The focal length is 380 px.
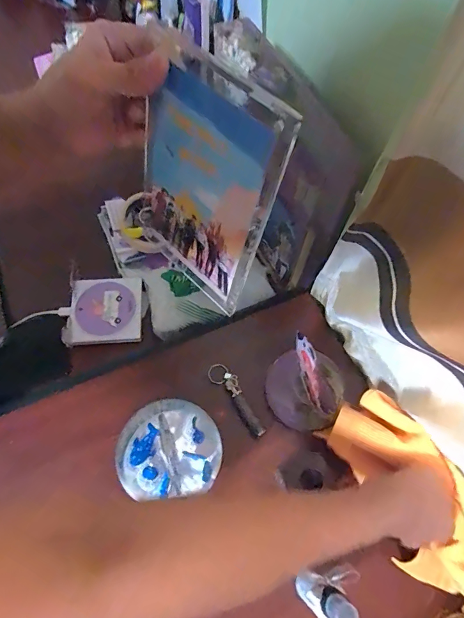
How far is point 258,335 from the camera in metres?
0.49

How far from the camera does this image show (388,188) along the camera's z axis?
310 millimetres

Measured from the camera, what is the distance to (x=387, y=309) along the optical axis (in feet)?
1.17

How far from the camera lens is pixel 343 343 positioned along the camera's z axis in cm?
49.8

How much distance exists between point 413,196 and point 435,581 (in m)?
0.37

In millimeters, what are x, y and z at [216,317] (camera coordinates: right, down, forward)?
(-22, 12, 531)

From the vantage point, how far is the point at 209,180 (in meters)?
0.26

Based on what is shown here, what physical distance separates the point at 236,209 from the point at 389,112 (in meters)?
0.23

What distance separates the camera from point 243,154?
9.10 inches

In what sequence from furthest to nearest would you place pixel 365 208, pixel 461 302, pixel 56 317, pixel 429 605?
pixel 56 317, pixel 429 605, pixel 365 208, pixel 461 302

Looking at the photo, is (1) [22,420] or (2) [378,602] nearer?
(2) [378,602]

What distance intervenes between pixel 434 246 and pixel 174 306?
350 millimetres

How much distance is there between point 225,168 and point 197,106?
1.57 inches

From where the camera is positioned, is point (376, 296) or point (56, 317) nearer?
point (376, 296)

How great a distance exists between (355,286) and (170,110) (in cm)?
28.7

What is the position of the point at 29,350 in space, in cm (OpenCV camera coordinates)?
(-28.2, 5.8, 52.8)

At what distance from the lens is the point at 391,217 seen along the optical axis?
32.5 centimetres

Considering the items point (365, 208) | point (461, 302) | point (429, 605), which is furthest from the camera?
point (429, 605)

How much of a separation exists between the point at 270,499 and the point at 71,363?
361 millimetres

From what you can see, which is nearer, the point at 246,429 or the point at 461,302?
the point at 461,302

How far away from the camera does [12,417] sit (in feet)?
1.45

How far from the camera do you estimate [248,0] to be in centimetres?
55.1

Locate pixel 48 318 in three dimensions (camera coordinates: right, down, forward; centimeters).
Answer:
(-26.3, 1.4, 54.5)
